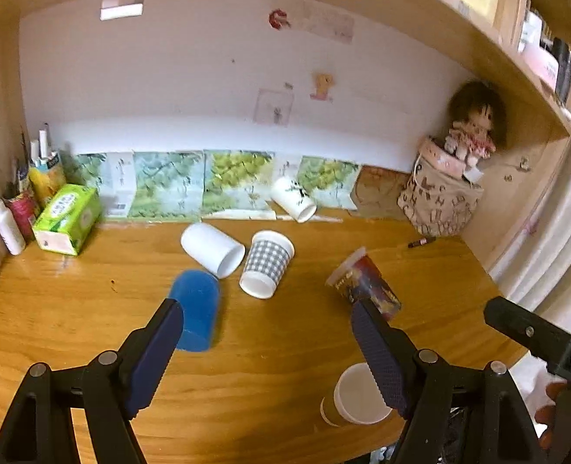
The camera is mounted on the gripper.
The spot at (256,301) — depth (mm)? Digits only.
395
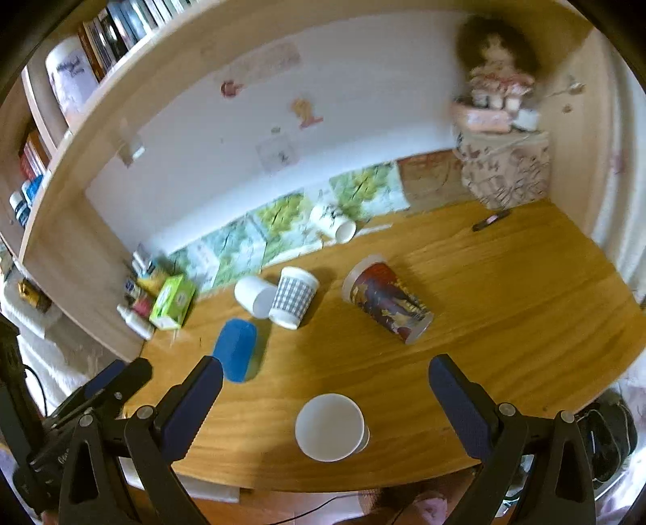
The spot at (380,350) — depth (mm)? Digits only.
339
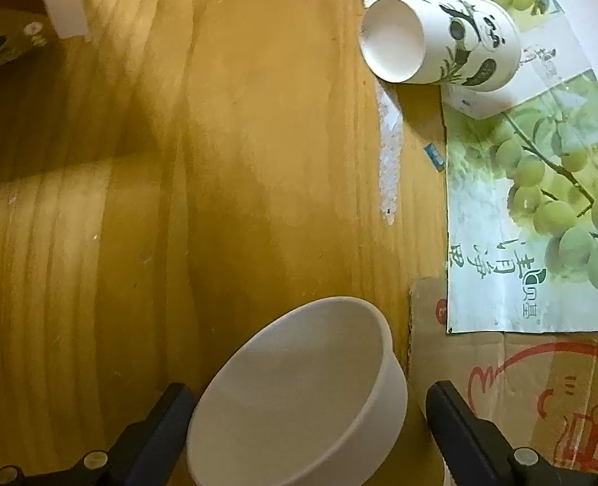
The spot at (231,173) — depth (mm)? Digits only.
137
